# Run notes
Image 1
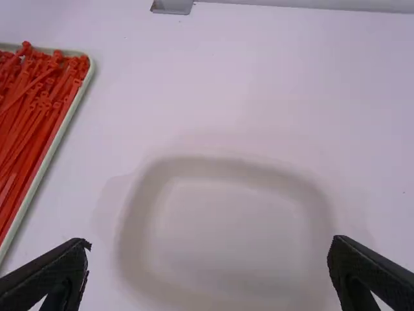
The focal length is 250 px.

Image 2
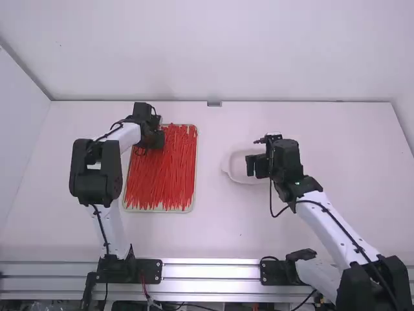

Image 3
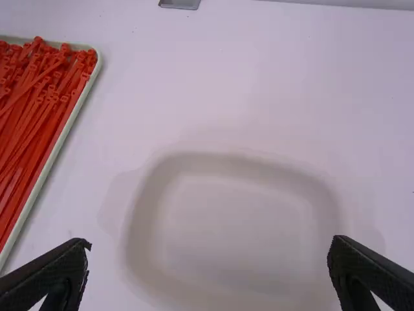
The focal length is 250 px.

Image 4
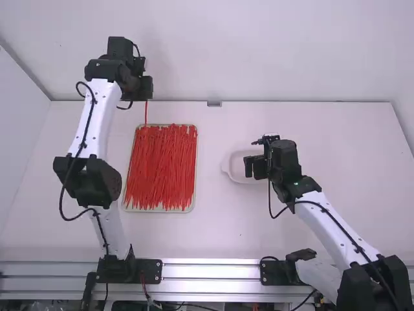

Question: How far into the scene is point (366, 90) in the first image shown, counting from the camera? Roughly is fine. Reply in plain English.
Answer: The camera is separated from point (366, 90) in the first image shown by 304 millimeters.

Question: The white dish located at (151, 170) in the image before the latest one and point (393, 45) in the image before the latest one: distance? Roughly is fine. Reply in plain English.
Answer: distance from the white dish located at (151, 170) in the image before the latest one to point (393, 45) in the image before the latest one is roughly 341 millimeters

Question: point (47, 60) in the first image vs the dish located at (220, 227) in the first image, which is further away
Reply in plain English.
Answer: Between the dish located at (220, 227) in the first image and point (47, 60) in the first image, the one that lies farther from the camera is point (47, 60) in the first image.

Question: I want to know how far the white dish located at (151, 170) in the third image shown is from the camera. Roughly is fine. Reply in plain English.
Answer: By my estimate, the white dish located at (151, 170) in the third image shown is 252 millimeters from the camera.

